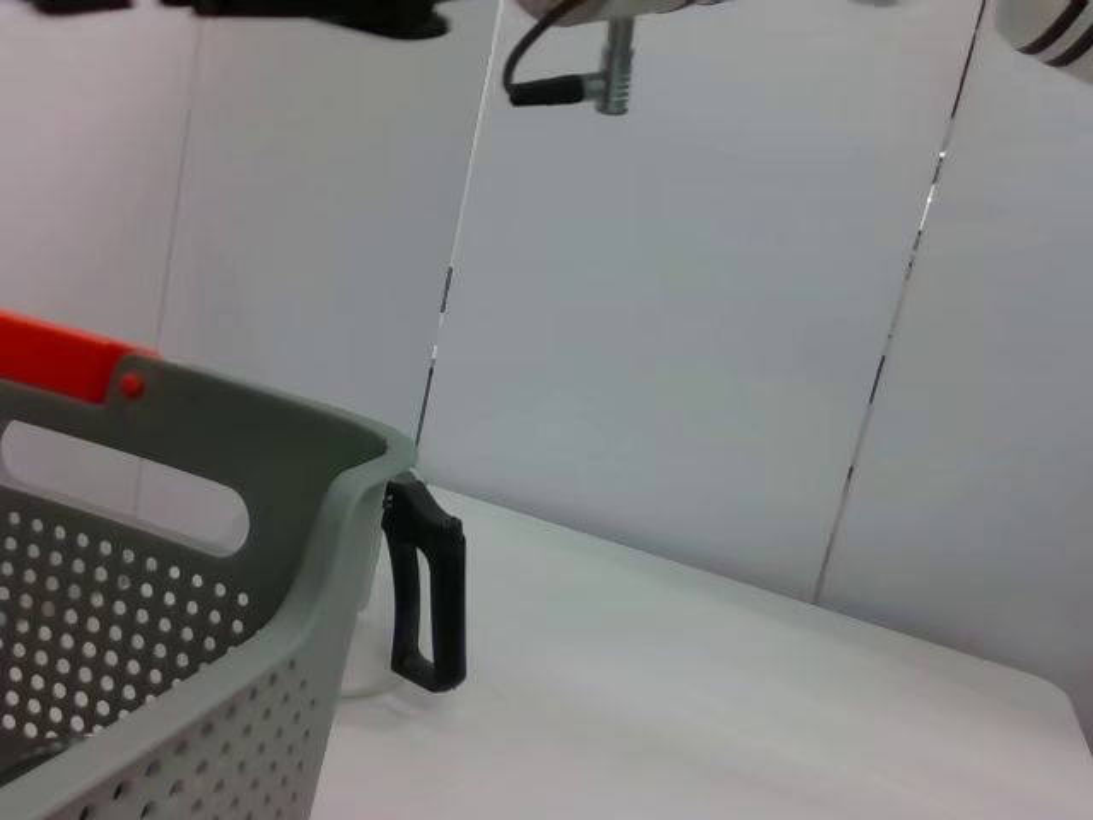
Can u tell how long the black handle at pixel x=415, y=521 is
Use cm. 11.0 centimetres.
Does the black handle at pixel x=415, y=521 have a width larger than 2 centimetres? Yes.
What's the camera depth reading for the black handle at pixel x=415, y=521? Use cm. 52.9 centimetres.
